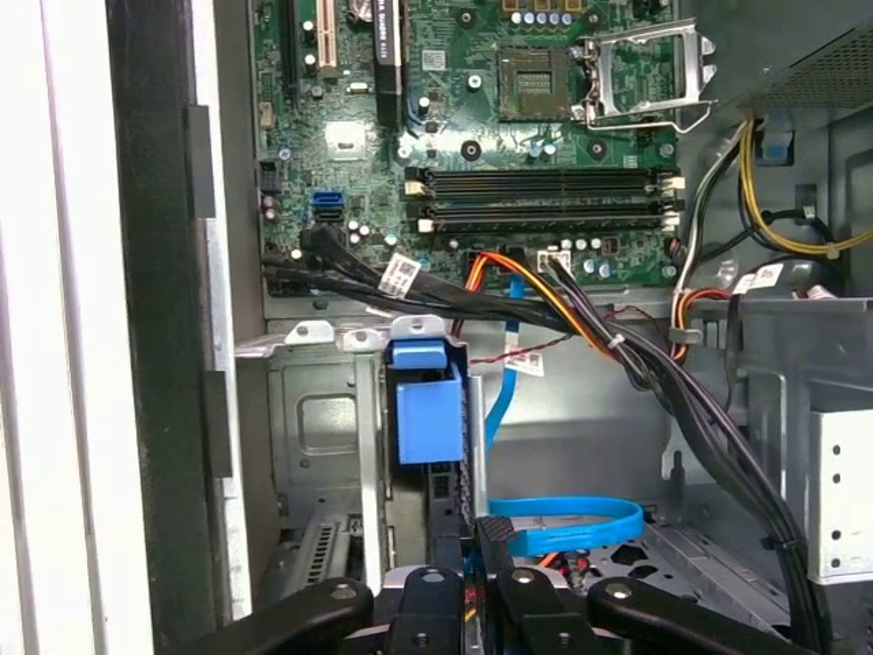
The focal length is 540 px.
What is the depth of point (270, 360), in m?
0.323
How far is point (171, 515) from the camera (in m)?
0.153
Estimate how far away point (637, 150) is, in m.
0.321
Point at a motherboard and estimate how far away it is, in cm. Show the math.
Position in the image: (419, 128)
Edge pixels: (258, 143), (674, 143)
Apparent span = 674 - 258 = 416 px
Actual span ~ 24.2 cm
Depth = focal length * actual span / apparent span = 540 * 24.2 / 416 = 31.4 cm
